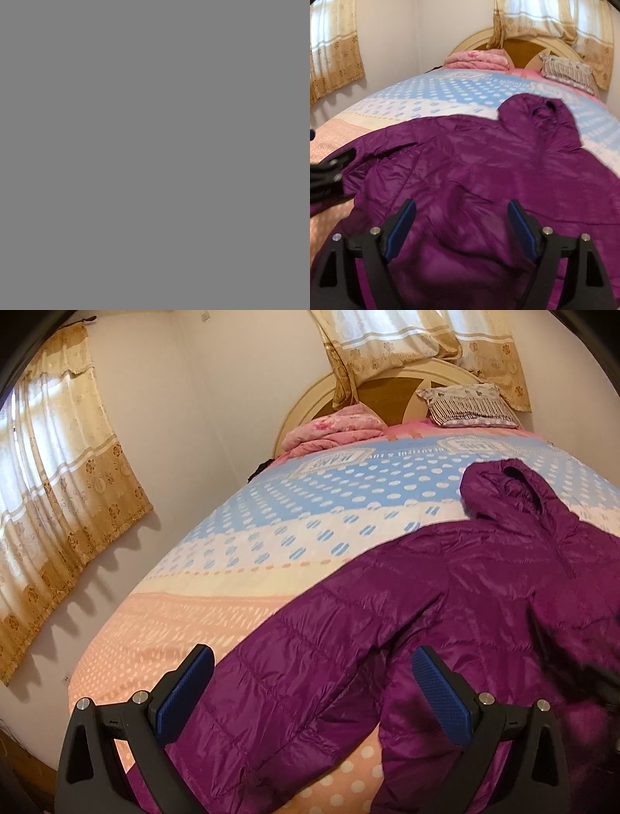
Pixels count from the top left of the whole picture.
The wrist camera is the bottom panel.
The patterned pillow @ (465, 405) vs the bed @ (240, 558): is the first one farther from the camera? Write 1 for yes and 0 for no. 1
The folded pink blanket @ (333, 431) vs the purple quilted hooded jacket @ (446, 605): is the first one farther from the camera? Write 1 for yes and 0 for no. 1
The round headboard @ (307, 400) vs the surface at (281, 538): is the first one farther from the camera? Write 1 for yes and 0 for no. 1
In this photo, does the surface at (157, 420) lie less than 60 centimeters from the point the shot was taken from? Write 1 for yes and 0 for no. 0
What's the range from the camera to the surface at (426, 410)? 119.1 centimeters
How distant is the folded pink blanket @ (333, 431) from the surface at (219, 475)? 126.4 centimeters
